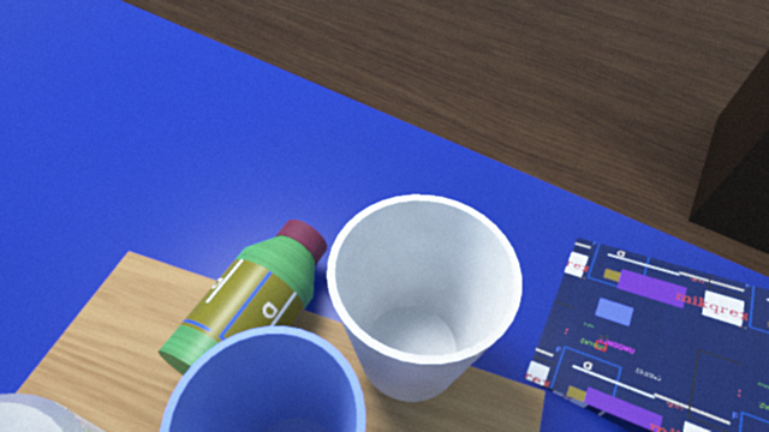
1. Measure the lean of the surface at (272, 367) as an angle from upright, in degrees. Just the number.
7
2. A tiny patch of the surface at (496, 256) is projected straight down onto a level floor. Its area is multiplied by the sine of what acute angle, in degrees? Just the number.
8
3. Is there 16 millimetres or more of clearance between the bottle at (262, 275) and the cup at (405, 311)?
yes
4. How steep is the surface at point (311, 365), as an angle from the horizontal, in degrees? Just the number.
83
